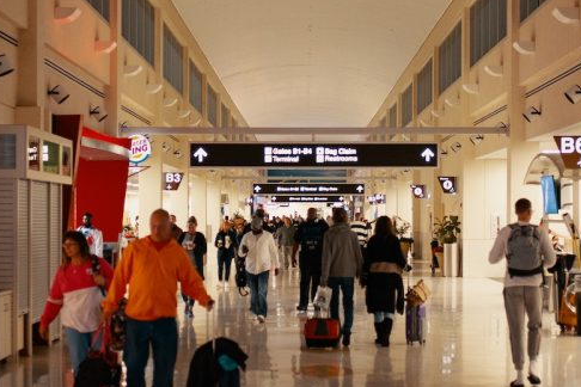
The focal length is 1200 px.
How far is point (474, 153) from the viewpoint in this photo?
30617 millimetres

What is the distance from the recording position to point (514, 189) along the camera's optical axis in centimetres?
2468

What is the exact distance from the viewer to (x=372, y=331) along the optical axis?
56.2 ft

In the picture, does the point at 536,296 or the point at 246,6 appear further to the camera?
the point at 246,6

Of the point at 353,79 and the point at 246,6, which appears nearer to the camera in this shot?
the point at 246,6

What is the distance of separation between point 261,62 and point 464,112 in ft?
49.8

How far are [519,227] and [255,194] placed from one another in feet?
207

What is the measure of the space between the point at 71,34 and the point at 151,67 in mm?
9548

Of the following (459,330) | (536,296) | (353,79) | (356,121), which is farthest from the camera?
(356,121)

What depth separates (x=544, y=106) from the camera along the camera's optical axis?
22170 millimetres

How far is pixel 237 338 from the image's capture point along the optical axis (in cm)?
1565

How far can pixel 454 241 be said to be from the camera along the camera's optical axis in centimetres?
3197

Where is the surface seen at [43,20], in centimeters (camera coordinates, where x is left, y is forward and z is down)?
(362, 1771, -254)

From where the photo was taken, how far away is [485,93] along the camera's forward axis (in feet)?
93.2

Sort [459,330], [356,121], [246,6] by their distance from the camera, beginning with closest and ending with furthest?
1. [459,330]
2. [246,6]
3. [356,121]

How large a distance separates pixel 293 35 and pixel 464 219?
10.9 m

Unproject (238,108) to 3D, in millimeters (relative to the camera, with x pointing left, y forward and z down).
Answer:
(2681, 62305, -4442)

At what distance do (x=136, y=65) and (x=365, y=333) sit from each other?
11.9 metres

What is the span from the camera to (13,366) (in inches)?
521

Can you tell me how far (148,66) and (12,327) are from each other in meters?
16.2

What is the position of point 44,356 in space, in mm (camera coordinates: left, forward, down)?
(2868, 14284, 1903)

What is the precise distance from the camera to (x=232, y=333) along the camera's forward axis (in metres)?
16.3

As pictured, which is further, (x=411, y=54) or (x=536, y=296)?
(x=411, y=54)
